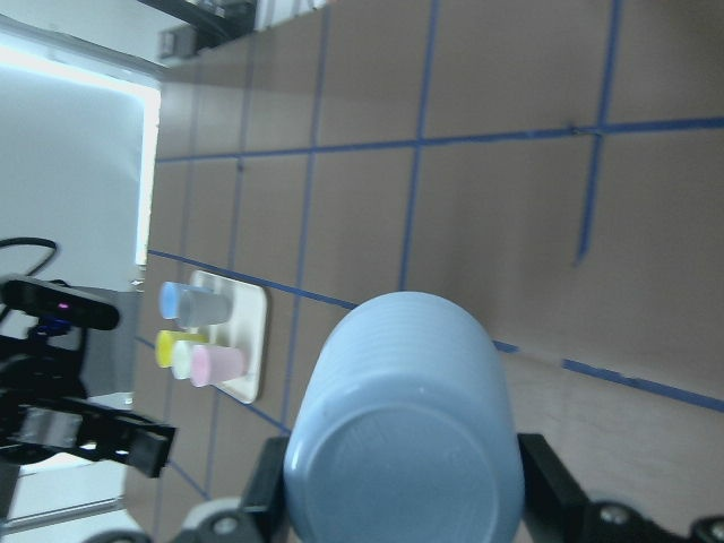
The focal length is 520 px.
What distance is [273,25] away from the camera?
99.5 cm

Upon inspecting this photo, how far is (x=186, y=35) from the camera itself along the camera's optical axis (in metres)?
1.298

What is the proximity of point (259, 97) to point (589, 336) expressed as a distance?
770 millimetres

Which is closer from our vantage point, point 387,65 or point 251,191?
point 387,65

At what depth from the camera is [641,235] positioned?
0.490 m

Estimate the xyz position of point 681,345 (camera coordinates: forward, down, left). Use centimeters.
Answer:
(46.1, 6.8, -27.6)

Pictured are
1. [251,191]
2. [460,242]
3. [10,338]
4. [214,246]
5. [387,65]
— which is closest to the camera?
[10,338]

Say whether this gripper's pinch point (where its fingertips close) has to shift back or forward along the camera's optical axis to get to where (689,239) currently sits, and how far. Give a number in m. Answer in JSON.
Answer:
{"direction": "forward", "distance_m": 0.301}

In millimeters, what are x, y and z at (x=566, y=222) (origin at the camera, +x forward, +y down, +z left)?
(545, -48, -206)

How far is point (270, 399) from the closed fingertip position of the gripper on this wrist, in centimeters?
81.9

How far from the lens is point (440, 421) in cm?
12.1

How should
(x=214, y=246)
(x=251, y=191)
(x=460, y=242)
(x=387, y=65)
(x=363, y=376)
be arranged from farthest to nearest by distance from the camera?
1. (x=214, y=246)
2. (x=251, y=191)
3. (x=387, y=65)
4. (x=460, y=242)
5. (x=363, y=376)

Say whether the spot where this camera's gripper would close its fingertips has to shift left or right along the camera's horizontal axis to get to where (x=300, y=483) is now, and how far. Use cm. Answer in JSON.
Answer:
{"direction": "left", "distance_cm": 2.7}

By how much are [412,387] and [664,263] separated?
17.24 inches

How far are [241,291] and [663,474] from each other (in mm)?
768

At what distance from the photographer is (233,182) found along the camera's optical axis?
107.4 cm

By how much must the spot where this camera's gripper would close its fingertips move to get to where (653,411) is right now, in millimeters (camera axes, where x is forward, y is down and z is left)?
(315, 70, -248)

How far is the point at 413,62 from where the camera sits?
71.9 cm

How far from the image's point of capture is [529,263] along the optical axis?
0.575 meters

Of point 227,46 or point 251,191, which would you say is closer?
point 251,191

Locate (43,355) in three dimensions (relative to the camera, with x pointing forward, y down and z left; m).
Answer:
(0.374, 0.063, 0.233)

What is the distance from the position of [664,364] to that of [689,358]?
2.2 centimetres

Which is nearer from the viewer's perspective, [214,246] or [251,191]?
[251,191]

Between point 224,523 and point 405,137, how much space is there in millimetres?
665

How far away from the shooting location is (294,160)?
3.008 feet

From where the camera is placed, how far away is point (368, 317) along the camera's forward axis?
0.168m

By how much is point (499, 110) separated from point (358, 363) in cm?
54.4
